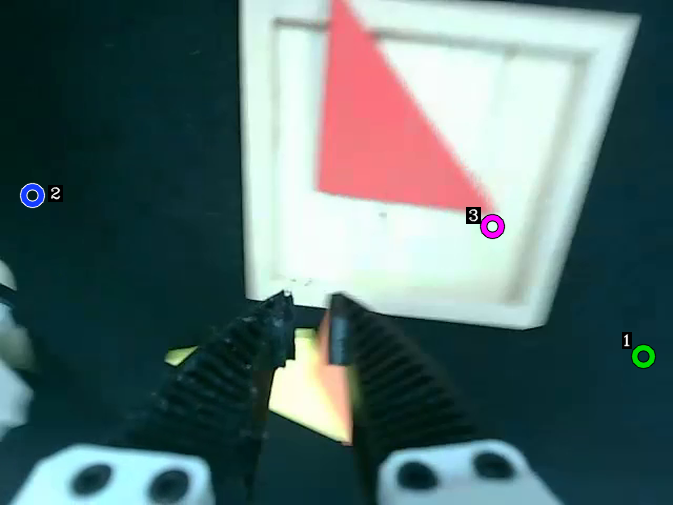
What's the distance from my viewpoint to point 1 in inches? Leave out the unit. 9.0
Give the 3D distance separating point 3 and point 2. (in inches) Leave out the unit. 7.3
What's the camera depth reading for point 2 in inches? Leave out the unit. 7.6
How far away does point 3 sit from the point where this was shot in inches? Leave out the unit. 7.7
